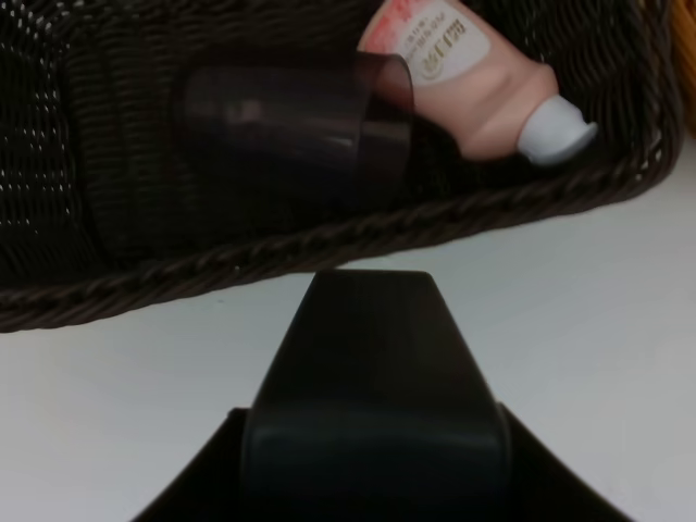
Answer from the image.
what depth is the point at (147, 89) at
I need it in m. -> 0.312 m.
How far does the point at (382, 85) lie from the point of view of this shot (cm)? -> 24.7 cm.
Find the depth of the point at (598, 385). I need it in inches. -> 12.7 in.
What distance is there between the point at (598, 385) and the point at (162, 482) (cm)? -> 27.6 cm.
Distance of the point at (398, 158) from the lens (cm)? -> 26.1 cm.
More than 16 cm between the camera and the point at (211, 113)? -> Yes.
